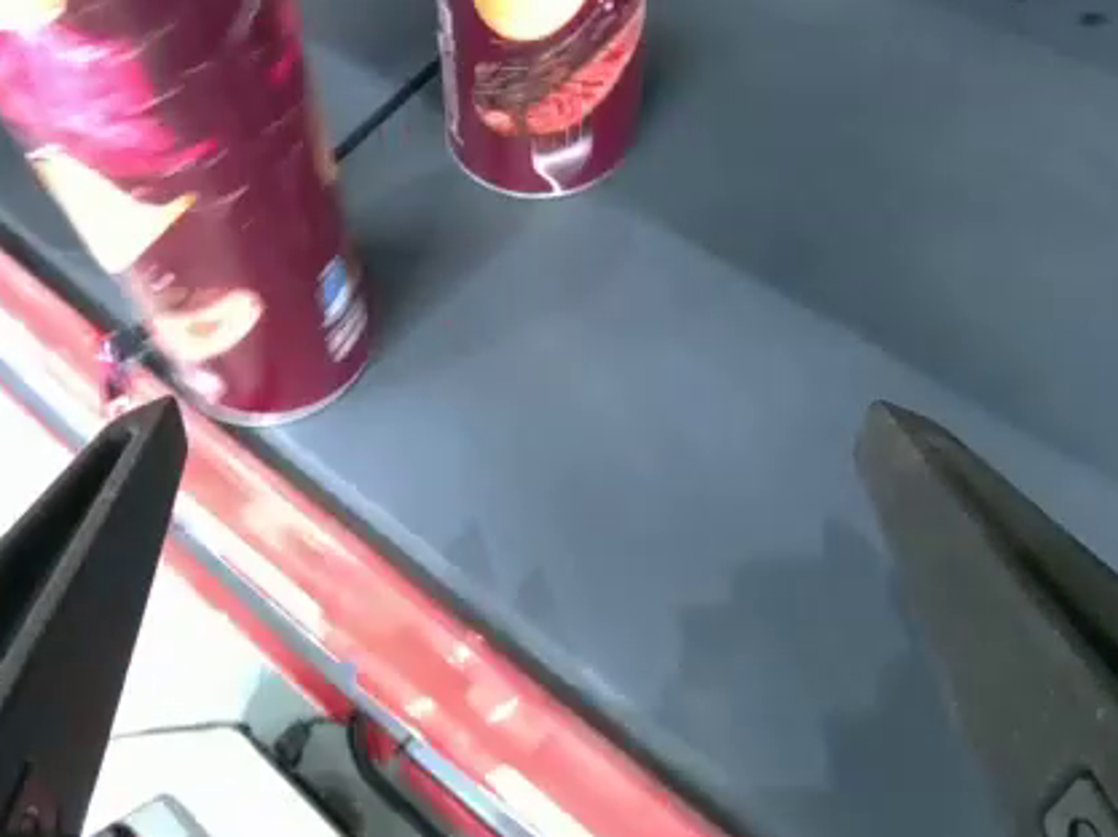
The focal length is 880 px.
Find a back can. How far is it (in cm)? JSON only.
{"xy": [540, 73], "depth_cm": 25.7}
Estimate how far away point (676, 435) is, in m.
0.26
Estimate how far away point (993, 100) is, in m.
0.30
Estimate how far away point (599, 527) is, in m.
0.25
